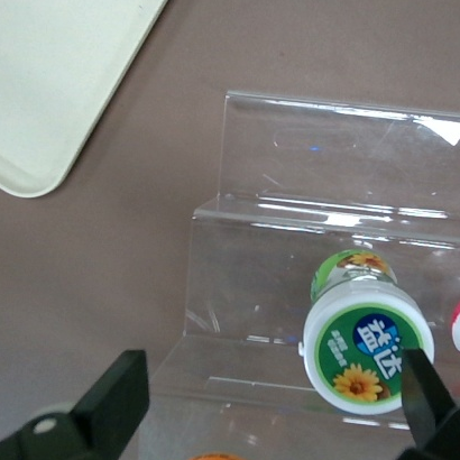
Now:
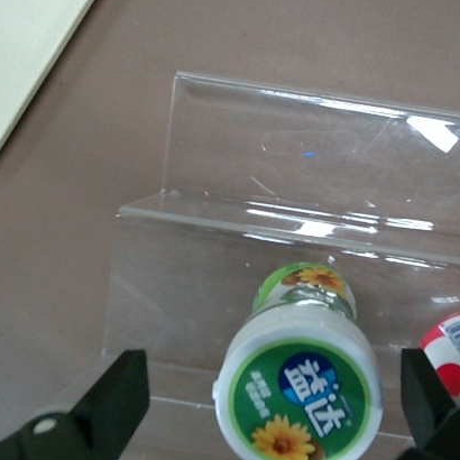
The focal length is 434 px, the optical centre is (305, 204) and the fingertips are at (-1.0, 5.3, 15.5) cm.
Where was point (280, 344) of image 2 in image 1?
[352, 309]
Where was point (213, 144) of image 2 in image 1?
[261, 152]
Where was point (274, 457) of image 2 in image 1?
[350, 396]
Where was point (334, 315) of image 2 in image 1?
[389, 286]
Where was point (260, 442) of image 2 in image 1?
[340, 386]
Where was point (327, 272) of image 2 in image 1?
[372, 256]
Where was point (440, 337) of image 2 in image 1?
out of view
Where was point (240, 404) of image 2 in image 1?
[324, 357]
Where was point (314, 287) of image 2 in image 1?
[366, 268]
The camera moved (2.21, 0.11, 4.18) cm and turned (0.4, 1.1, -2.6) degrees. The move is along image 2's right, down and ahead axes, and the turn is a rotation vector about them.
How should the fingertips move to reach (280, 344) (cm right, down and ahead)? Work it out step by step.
Match in image 1: (352, 309)
Lens distortion: small
Corrected for the turn = (352, 309) rotated by (-0.4, -1.1, 2.6) degrees = (339, 314)
Shift in x = 339 - 280 = 59 px
Pixels from centre = 339 - 305 = 34 px
Depth = (focal length * move right - pixels from centre * move ahead) / shift = (434 * 2.21 - 34 * 4.18) / 59 = (959.14 - 142.12) / 59 = 817.02 / 59 = 13.8 cm
Right of the camera = (x - centre x) * depth / focal length = (280 - 305) * 13.8 / 434 = -0.8 cm
Down from the camera = (y - centre y) * depth / focal length = (344 - 204) * 13.8 / 434 = 4.5 cm
Offset = (right, down, depth) - fingertips = (-0.8, 4.5, 13.8) - (-1.0, 5.3, 15.5) = (0.2, -0.8, -1.7) cm
Would closing now pinch that exact spot? maybe
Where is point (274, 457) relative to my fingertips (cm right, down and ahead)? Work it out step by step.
Match in image 1: (350, 396)
Lens distortion: small
Corrected for the turn = (350, 396) rotated by (-0.4, -1.1, 2.6) degrees = (333, 401)
Shift in x = 333 - 274 = 59 px
Pixels from centre = 333 - 305 = 28 px
Depth = (focal length * move right - pixels from centre * move ahead) / shift = (434 * 2.21 - 28 * 4.18) / 59 = (959.14 - 117.04) / 59 = 842.1 / 59 = 14.3 cm
Right of the camera = (x - centre x) * depth / focal length = (274 - 305) * 14.3 / 434 = -1.0 cm
Down from the camera = (y - centre y) * depth / focal length = (457 - 204) * 14.3 / 434 = 8.3 cm
Offset = (right, down, depth) - fingertips = (-1.0, 8.3, 14.3) - (-1.0, 5.3, 15.5) = (0.0, 3.0, -1.2) cm
Would closing now pinch that exact spot? no
